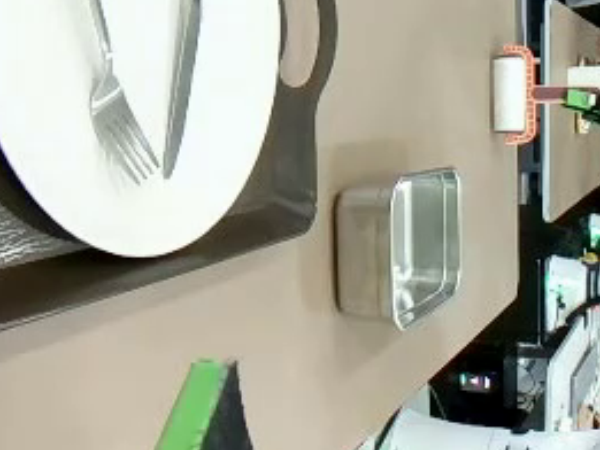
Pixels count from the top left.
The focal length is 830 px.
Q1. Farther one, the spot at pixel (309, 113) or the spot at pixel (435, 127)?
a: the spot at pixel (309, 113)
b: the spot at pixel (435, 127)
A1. b

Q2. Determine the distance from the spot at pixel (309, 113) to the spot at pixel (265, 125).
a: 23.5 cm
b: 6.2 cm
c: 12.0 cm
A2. b

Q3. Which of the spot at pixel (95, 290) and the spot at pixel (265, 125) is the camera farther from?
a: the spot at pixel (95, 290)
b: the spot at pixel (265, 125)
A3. b

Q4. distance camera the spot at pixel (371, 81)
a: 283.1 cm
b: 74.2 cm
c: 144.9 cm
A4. b

